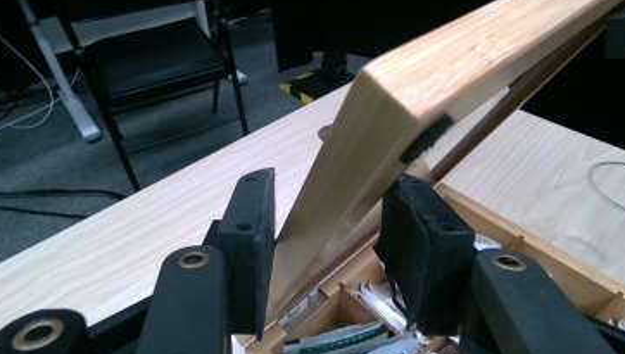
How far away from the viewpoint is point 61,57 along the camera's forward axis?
5.831ft

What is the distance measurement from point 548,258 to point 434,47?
295 mm

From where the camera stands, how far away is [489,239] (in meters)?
0.32

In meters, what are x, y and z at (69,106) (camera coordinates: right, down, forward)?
(-1.093, -0.319, 1.642)

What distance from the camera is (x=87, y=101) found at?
5.895ft

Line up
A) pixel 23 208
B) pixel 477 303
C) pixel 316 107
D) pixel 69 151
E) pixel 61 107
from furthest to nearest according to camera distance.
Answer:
pixel 61 107 → pixel 69 151 → pixel 23 208 → pixel 316 107 → pixel 477 303

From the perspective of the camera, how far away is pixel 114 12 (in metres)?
1.02

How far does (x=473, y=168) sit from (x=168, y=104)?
1605 mm

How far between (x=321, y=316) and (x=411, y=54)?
0.24 metres

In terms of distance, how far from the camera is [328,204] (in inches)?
3.41

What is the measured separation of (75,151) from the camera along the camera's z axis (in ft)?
4.92

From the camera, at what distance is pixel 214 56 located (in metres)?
1.20

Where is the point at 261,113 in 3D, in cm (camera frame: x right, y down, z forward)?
(-23.2, -28.8, 169.5)

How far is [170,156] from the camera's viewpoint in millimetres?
1493

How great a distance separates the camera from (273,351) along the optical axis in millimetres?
237

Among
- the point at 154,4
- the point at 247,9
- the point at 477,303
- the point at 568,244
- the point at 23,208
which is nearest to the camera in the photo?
the point at 477,303

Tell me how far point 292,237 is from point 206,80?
1170 mm

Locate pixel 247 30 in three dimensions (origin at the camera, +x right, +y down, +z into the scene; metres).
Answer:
(-0.419, -0.944, 2.411)

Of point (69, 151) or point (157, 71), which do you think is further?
point (69, 151)

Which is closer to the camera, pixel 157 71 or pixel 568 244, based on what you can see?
pixel 568 244

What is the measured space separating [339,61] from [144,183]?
954 millimetres

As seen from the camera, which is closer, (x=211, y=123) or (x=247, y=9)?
(x=211, y=123)

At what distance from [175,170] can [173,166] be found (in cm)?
2.0
